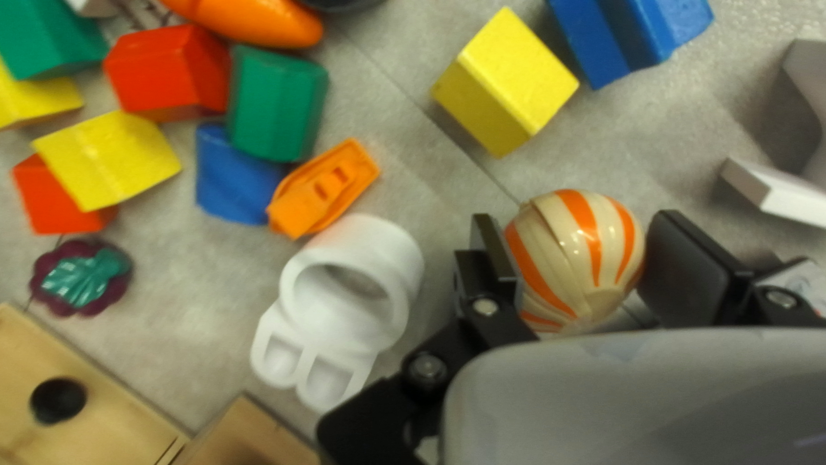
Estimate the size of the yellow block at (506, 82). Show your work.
True size ≈ 3.9 cm
Edges: (464, 127), (544, 44)
Apparent size = √((544 − 464)² + (127 − 44)²) = 115 px
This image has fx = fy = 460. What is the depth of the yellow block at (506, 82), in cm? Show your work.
Distance = focal length × true size / apparent size = 460 × 3.9 / 115 = 15.6 cm
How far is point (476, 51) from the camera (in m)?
0.157
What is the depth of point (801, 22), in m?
0.159
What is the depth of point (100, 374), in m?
0.347
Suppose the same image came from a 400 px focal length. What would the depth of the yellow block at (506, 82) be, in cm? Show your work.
Distance = focal length × true size / apparent size = 400 × 3.9 / 115 = 13.6 cm
